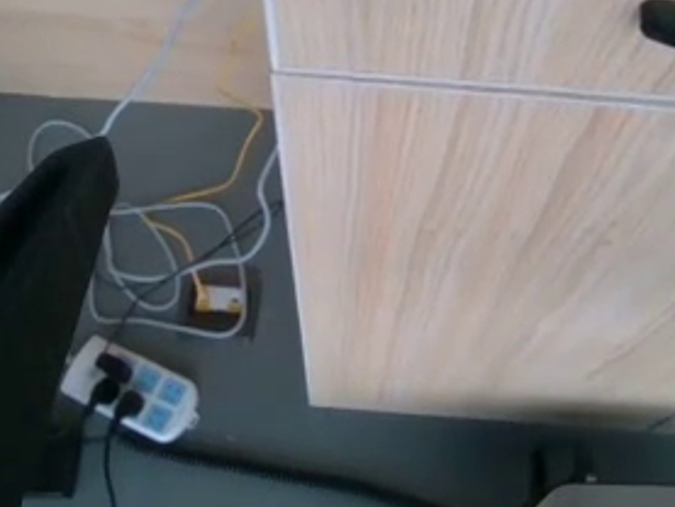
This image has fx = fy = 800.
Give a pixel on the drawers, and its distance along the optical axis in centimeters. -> column 568, row 230, 53.3cm
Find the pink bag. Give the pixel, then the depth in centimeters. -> This photo doesn't show any pink bag.
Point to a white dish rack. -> I don't see the white dish rack anywhere in the frame.
